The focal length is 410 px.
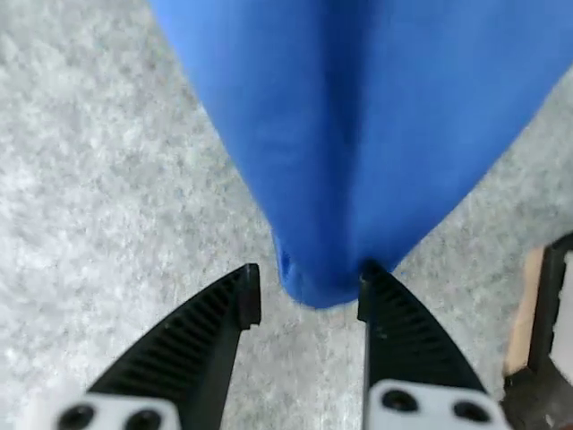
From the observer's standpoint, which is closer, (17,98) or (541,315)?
(17,98)

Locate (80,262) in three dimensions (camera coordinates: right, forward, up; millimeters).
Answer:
(-75, 157, -20)

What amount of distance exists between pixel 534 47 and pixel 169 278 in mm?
147

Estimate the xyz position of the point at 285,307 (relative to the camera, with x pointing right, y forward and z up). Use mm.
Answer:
(4, 162, -39)

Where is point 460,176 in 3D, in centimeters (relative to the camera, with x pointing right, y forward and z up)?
(6.3, 14.0, 1.1)

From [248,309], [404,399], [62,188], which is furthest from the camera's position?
[62,188]

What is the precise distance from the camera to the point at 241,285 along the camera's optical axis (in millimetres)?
119

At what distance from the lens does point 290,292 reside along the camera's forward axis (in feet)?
0.52

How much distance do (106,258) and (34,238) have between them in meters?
0.03

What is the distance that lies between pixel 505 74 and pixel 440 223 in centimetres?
5.3

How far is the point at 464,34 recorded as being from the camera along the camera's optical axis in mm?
125

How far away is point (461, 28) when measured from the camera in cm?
12.4

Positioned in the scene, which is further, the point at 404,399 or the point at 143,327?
the point at 143,327

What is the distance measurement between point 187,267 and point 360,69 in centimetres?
9.4

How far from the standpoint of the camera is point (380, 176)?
0.13 meters

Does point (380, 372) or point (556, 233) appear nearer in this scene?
point (380, 372)

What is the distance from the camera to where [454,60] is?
0.13m

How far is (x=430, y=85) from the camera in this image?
0.13 m

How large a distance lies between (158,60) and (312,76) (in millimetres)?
49

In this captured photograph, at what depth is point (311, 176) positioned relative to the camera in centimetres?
12.8

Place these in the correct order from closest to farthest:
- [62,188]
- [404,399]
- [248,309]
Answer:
[404,399] < [248,309] < [62,188]

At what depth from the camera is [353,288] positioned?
14.0 cm

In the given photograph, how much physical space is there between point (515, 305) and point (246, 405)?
11.8 centimetres
